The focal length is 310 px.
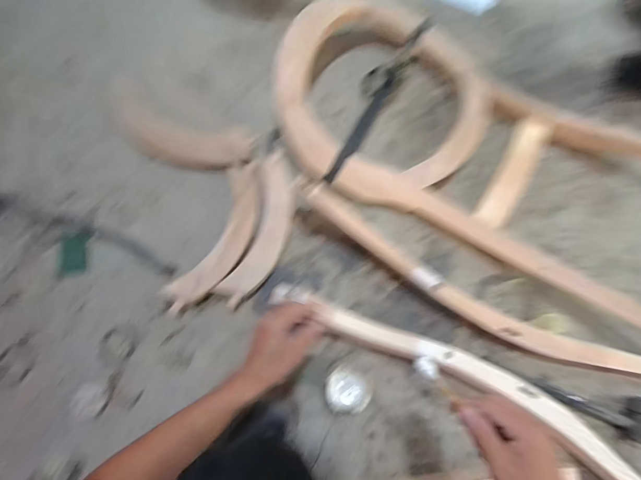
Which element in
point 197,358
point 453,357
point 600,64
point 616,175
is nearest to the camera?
point 453,357

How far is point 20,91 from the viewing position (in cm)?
84.4

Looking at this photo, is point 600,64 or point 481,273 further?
point 600,64

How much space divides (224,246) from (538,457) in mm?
565

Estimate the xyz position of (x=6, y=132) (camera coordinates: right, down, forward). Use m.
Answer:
(-0.744, -0.254, 0.737)

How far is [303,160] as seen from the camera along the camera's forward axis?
643mm

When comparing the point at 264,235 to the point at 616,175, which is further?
the point at 616,175

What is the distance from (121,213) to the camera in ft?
2.255

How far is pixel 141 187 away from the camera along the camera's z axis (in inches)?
27.56

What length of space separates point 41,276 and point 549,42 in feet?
4.592

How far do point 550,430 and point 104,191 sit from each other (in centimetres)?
102.9

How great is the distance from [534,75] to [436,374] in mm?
909

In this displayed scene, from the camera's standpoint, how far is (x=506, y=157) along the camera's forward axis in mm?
694

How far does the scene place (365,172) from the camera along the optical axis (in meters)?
0.651

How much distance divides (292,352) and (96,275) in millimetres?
500

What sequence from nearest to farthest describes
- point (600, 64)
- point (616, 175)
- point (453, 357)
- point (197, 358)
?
1. point (453, 357)
2. point (197, 358)
3. point (616, 175)
4. point (600, 64)

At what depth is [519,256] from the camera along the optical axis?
0.665 metres

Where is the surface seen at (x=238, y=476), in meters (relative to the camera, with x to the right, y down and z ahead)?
(-0.145, 0.418, 0.551)

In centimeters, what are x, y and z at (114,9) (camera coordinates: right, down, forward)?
(-51.9, -58.2, 78.5)

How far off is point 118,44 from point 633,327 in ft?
4.399

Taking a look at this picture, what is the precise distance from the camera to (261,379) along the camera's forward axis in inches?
15.39

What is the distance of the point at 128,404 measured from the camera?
59.8 centimetres

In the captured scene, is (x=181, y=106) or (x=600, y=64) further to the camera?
(x=600, y=64)
